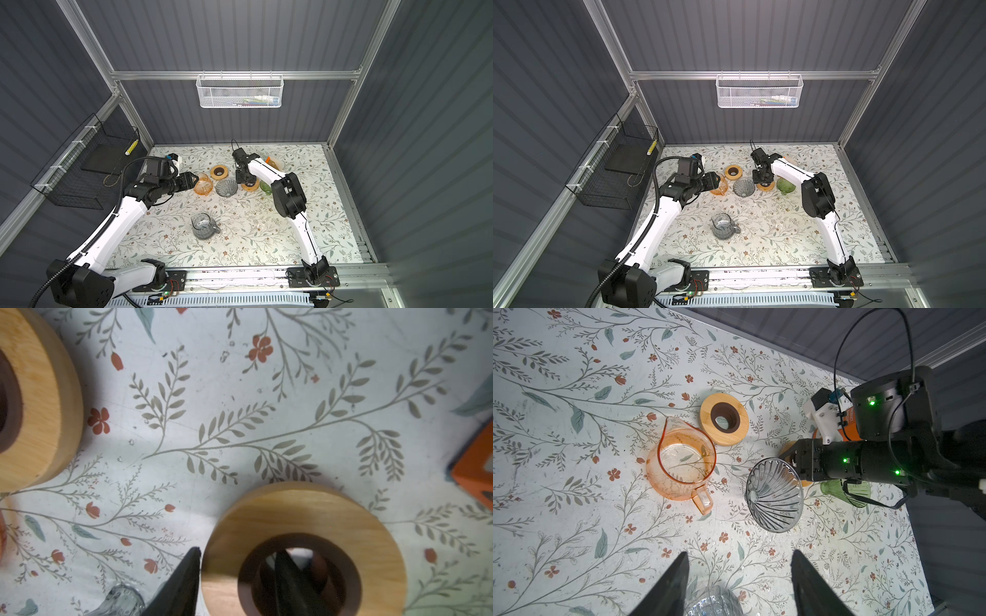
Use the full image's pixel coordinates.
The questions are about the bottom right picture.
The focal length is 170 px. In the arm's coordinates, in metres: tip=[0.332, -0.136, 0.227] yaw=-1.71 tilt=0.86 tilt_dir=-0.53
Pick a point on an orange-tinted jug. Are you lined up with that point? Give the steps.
Orange-tinted jug: pixel (679, 467)
Spot straight below the gripper: (683, 535)
Gap right in the picture ≈ -0.018 m
Gap up in the picture ≈ 0.104 m
Picture right, in the arm's axes = (cos(yaw), sin(yaw)) = (cos(-1.71), sin(-1.71)) = (-0.139, -0.990)
Picture up, in the arm's axes = (-sin(yaw), cos(yaw)) = (0.990, -0.139)
Move = gap right · picture right + gap up · picture up = -0.018 · (-0.139, -0.990) + 0.104 · (0.990, -0.139) = (0.105, 0.003) m
New position = tip + move = (0.332, -0.136) + (0.105, 0.003) = (0.437, -0.133) m
Distance to move = √(0.105² + 0.003²) = 0.105 m
Lined up (within 0.02 m)? 0.105 ≥ 0.02, so no
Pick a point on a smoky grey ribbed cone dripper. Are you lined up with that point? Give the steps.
Smoky grey ribbed cone dripper: pixel (775, 499)
Spot straight below the gripper: (683, 535)
Gap right in the picture ≈ 0.146 m
Gap up in the picture ≈ 0.054 m
Picture right, in the arm's axes = (cos(yaw), sin(yaw)) = (cos(-1.71), sin(-1.71)) = (-0.139, -0.990)
Picture up, in the arm's axes = (-sin(yaw), cos(yaw)) = (0.990, -0.139)
Move = gap right · picture right + gap up · picture up = 0.146 · (-0.139, -0.990) + 0.054 · (0.990, -0.139) = (0.033, -0.152) m
New position = tip + move = (0.332, -0.136) + (0.033, -0.152) = (0.365, -0.288) m
Distance to move = √(0.033² + (-0.152)²) = 0.156 m
Lined up (within 0.02 m)? 0.156 ≥ 0.02, so no
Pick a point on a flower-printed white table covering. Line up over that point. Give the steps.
Flower-printed white table covering: pixel (573, 521)
Spot straight below the gripper: (683, 535)
Gap right in the picture ≈ -0.143 m
Gap up in the picture ≈ 0.020 m
Picture right, in the arm's axes = (cos(yaw), sin(yaw)) = (cos(-1.71), sin(-1.71)) = (-0.139, -0.990)
Picture up, in the arm's axes = (-sin(yaw), cos(yaw)) = (0.990, -0.139)
Move = gap right · picture right + gap up · picture up = -0.143 · (-0.139, -0.990) + 0.020 · (0.990, -0.139) = (0.040, 0.139) m
New position = tip + move = (0.332, -0.136) + (0.040, 0.139) = (0.372, 0.003) m
Distance to move = √(0.040² + 0.139²) = 0.145 m
Lined up already (within 0.02 m)? 0.145 ≥ 0.02, so no
